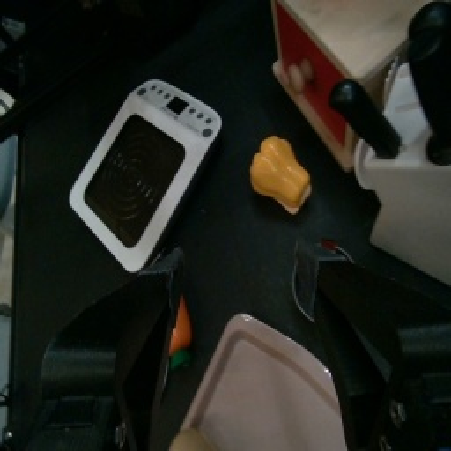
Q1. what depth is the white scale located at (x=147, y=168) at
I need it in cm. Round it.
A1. 35cm

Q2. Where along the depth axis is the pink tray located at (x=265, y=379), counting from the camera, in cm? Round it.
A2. 27cm

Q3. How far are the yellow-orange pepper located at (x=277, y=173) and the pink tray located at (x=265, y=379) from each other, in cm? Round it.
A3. 15cm

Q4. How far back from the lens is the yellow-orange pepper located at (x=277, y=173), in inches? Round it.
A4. 11in

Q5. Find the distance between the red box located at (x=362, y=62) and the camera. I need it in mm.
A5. 206mm

